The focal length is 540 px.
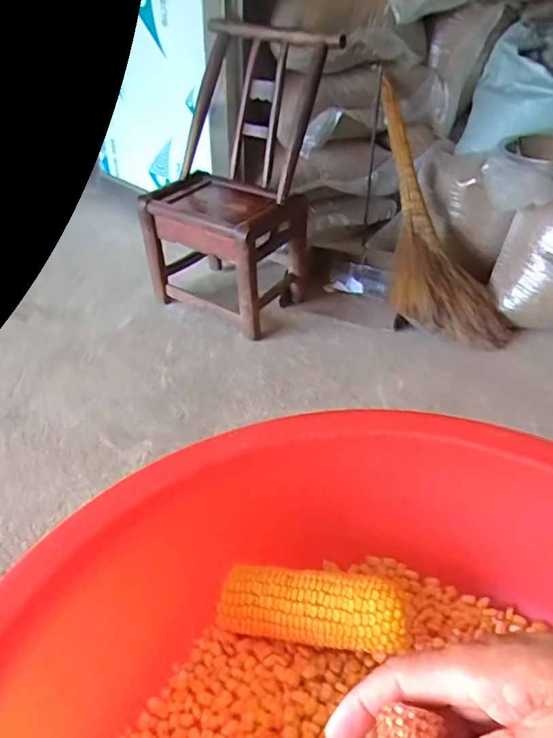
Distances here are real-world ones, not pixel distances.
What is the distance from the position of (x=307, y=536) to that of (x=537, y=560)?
17.9 centimetres

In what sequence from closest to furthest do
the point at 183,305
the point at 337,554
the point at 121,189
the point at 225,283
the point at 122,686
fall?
the point at 122,686 → the point at 337,554 → the point at 183,305 → the point at 225,283 → the point at 121,189

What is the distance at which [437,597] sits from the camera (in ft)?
1.489

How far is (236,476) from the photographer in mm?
427

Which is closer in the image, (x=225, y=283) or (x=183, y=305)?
(x=183, y=305)

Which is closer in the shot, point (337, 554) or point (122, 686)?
point (122, 686)

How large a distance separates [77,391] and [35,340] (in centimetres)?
25.2

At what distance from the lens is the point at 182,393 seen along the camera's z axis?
1.199 m

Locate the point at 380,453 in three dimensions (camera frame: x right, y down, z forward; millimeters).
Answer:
(84, 68, 435)

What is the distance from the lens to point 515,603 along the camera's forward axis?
0.432m

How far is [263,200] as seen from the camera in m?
1.306

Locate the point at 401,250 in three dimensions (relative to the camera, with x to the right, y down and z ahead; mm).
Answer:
(315, -298, 1360)

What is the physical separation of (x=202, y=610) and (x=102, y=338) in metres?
1.012

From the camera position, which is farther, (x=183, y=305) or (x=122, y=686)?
(x=183, y=305)

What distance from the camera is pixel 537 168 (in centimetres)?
123.9

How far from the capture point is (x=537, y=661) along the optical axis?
0.225 meters

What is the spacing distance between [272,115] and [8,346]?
33.00 inches

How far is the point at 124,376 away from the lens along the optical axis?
47.50 inches

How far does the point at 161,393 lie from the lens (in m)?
1.182

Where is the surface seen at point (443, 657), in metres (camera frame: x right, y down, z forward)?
(0.076, 0.131, 0.246)

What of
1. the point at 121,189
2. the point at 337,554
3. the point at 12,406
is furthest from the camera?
the point at 121,189

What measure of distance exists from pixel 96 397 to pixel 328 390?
503mm

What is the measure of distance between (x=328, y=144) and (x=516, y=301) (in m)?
0.694
